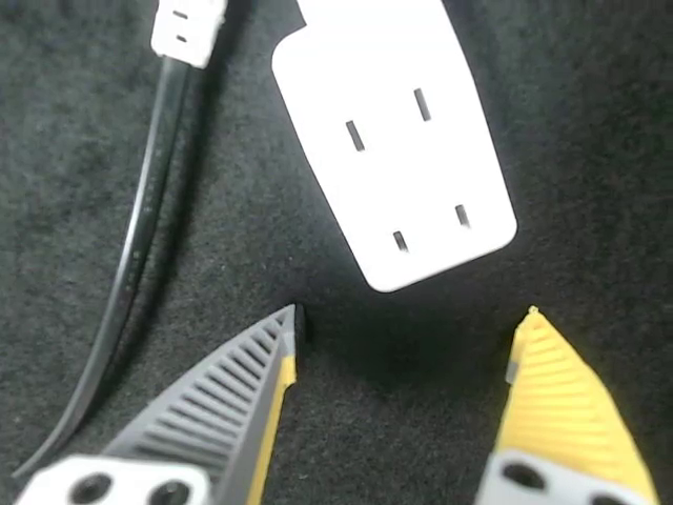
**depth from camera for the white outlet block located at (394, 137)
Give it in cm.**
8.0 cm

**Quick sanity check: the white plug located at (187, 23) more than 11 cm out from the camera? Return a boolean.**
false

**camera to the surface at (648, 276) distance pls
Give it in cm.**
11.3 cm

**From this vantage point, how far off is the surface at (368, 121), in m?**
0.079 m

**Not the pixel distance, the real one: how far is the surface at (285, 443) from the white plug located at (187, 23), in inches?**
4.1 in

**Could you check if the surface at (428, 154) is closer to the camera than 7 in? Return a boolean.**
true

